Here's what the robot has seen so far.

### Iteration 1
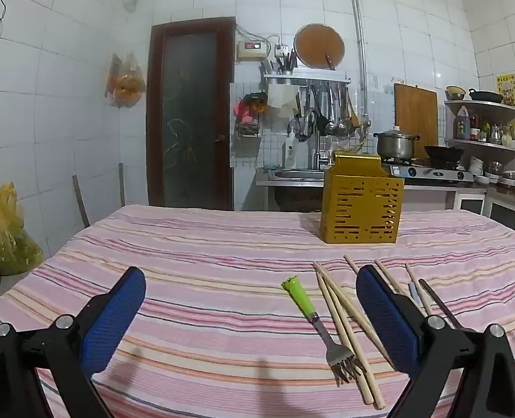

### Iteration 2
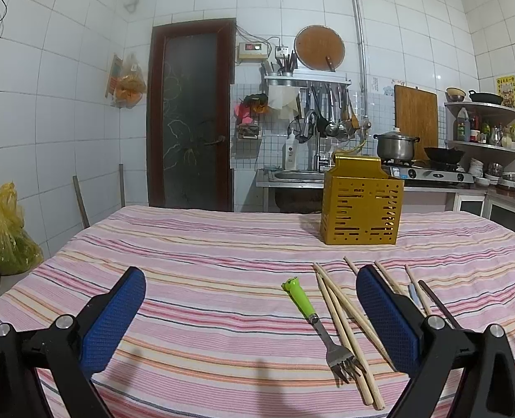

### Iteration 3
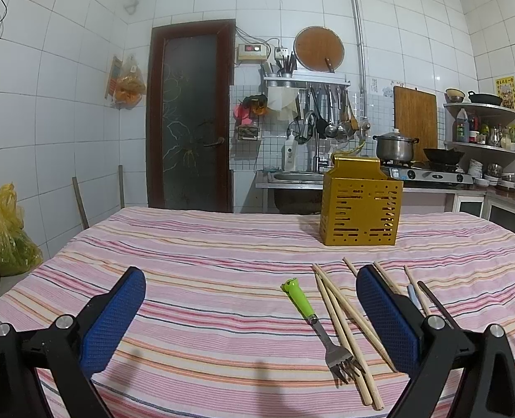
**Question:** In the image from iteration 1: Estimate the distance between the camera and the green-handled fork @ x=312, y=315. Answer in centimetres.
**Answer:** 25

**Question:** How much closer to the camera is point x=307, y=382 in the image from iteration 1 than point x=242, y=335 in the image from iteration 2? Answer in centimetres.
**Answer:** 6

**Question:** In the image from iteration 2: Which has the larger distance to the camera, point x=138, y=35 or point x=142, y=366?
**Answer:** point x=138, y=35

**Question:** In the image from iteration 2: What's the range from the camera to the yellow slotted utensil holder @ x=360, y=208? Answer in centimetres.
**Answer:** 45

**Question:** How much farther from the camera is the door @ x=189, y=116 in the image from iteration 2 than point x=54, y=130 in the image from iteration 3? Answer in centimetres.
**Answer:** 70

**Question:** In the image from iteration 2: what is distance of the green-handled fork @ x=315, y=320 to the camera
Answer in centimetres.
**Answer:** 25

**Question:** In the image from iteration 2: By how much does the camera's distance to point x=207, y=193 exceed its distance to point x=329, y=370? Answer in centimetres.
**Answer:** 165

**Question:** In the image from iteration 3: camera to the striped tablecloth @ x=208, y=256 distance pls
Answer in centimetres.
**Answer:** 41

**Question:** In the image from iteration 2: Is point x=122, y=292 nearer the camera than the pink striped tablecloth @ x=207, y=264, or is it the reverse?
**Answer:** point x=122, y=292

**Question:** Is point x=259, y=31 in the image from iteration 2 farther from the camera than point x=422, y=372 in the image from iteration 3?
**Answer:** Yes.

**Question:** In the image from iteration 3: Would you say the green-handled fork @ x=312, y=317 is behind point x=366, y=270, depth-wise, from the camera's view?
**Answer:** Yes.

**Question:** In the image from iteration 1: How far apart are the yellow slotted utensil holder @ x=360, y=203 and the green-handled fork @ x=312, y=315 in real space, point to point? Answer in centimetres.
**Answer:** 27

